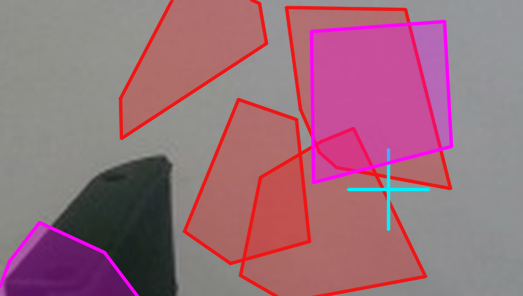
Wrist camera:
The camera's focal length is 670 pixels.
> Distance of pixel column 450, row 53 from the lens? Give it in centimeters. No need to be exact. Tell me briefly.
That's 27 centimeters.
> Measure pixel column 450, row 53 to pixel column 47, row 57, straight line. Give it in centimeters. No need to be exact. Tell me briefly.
It comes to 16 centimeters.
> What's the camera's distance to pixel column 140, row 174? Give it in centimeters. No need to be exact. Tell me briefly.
10 centimeters from the camera.
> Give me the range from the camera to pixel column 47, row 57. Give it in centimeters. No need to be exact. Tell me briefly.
Its depth is about 25 centimeters.
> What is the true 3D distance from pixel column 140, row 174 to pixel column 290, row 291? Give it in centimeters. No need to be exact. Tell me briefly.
My estimate is 11 centimeters.
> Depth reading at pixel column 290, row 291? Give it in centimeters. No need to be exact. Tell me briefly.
Approximately 19 centimeters.
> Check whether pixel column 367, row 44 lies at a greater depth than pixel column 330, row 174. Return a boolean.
True
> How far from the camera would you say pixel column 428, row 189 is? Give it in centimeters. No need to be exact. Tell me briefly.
I'd estimate 22 centimeters.
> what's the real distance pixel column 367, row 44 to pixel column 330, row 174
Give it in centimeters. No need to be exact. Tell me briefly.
Somewhere around 7 centimeters.
